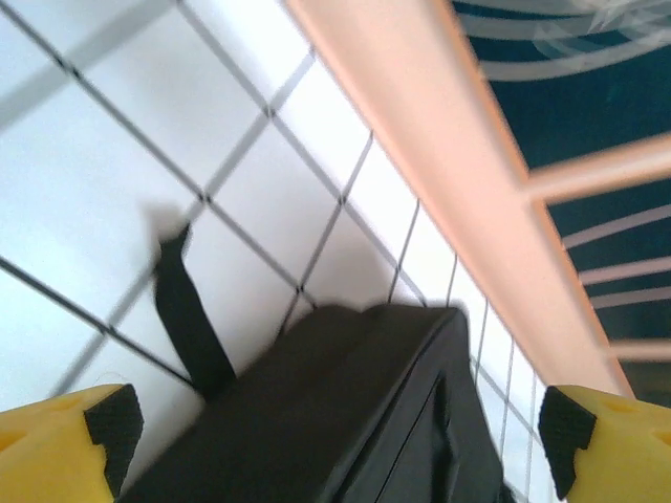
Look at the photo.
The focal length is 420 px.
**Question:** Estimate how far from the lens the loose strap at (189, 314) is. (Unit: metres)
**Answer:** 0.247 metres

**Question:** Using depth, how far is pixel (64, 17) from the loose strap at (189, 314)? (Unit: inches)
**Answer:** 6.9 inches

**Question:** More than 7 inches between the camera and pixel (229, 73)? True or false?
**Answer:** True

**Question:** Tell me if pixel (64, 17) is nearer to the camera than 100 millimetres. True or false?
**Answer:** False

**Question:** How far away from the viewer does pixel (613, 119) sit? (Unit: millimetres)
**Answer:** 373 millimetres

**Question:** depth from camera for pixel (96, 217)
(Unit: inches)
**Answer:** 8.6 inches

